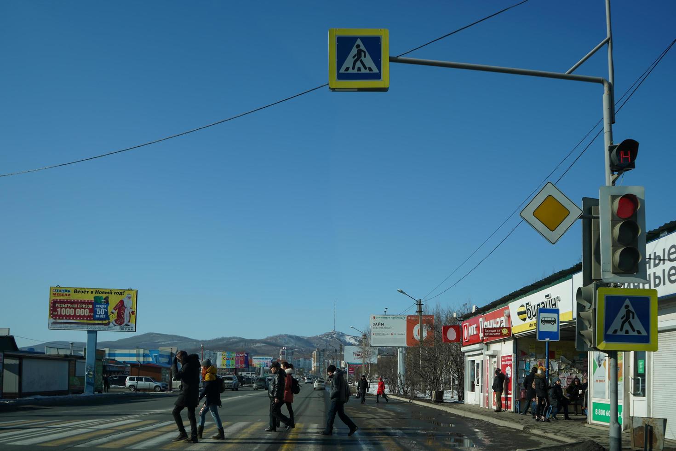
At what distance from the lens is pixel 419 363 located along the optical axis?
50.3 m

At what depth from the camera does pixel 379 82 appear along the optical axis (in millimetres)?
8977

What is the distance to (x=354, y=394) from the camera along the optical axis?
225ft

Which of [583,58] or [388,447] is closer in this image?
[583,58]

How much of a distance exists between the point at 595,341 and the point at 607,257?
1061 millimetres

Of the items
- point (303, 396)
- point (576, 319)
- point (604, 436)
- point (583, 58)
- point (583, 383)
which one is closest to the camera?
point (576, 319)

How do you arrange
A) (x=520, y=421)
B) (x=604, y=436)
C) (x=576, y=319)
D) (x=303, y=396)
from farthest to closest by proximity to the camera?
(x=303, y=396) > (x=520, y=421) > (x=604, y=436) > (x=576, y=319)

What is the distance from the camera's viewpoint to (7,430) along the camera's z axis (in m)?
16.0

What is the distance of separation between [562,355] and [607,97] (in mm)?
20542

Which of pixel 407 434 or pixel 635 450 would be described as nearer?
pixel 635 450

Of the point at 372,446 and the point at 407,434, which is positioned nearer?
the point at 372,446

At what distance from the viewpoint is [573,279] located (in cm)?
1997

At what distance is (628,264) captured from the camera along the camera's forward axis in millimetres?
8219

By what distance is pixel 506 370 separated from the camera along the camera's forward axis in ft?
97.0

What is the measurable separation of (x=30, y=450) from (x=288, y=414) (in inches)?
563

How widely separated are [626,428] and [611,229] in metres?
10.4

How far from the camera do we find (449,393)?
65188mm

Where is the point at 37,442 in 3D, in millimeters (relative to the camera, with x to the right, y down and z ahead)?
(-5722, 4128, 12648)

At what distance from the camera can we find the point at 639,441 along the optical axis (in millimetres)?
11781

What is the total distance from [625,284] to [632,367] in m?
2.20

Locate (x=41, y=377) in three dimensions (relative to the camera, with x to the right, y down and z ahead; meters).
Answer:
(-24.10, 12.34, 53.94)

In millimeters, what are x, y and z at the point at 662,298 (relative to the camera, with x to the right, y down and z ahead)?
(7157, 1618, 14656)

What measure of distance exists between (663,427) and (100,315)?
58884 mm
